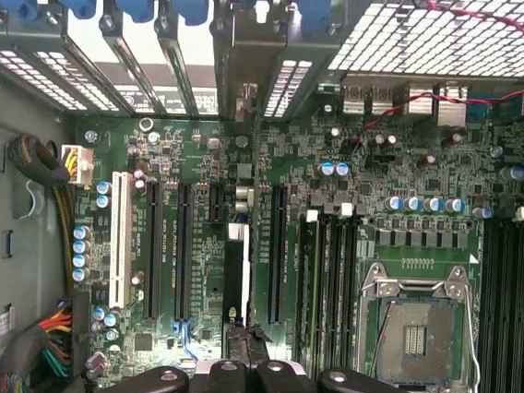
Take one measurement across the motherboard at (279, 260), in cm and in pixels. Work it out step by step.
Physical size ≈ 26.8 cm
Endpoints: (79, 256), (480, 266)
Size in pixels = √((480 - 79)² + (266 - 256)²) = 401 px
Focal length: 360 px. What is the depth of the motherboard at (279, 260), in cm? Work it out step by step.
Depth = focal length · physical size / size in pixels = 360 · 26.8 / 401 = 24.1 cm
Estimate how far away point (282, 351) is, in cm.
24.2
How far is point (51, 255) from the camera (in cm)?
22.6
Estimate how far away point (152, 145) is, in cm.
24.2
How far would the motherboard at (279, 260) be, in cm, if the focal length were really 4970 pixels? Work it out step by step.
Depth = focal length · physical size / size in pixels = 4970 · 26.8 / 401 = 332.2 cm
